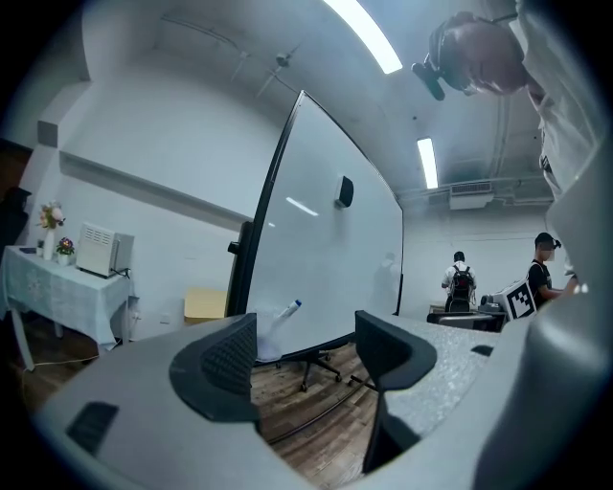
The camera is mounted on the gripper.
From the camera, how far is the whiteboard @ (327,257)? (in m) 0.444
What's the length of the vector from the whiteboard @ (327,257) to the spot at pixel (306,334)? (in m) 0.237
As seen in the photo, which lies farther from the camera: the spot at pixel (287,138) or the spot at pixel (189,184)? spot at pixel (189,184)
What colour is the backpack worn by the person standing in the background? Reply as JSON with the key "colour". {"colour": "black"}
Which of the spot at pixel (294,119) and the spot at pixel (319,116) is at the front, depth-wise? spot at pixel (294,119)
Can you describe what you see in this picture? A gripper with dark finger pads is in front of a large whiteboard on a wheeled stand in a white-walled room, with a cloth-covered table to the left and a few people to the right.
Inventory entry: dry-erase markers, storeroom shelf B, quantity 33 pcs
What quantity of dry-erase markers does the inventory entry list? 33 pcs
